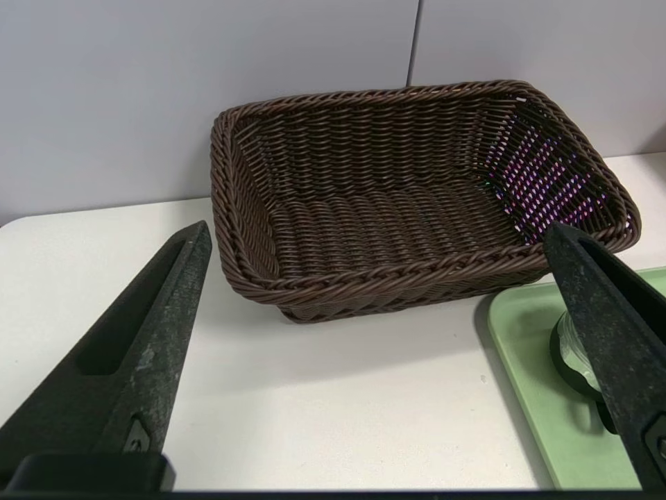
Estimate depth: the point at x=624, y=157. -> 20.1 in.
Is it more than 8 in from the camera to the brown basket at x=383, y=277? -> Yep.
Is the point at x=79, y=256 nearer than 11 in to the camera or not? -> Nope.
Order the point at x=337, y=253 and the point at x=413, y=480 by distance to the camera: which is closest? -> The point at x=413, y=480.
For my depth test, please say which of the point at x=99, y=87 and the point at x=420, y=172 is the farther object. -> The point at x=420, y=172.
